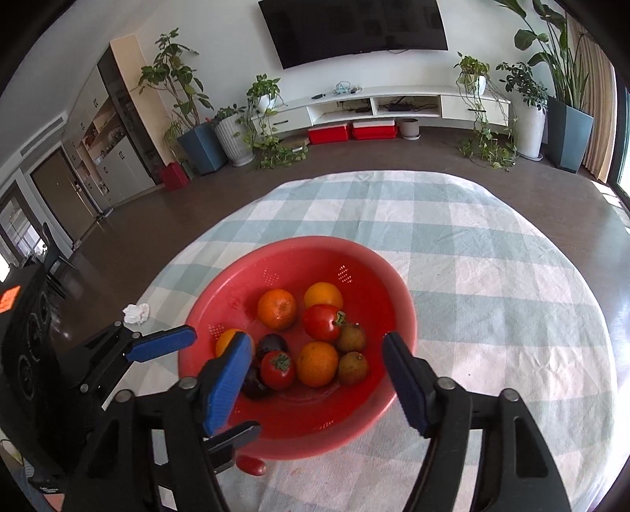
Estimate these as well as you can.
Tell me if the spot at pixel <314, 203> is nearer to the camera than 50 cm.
Yep.

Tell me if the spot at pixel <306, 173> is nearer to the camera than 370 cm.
Yep.

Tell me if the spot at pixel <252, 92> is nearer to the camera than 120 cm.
Nope.

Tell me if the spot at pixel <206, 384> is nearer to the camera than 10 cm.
Yep.

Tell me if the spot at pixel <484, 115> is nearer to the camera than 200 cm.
Yep.

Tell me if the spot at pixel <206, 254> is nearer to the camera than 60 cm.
Yep.

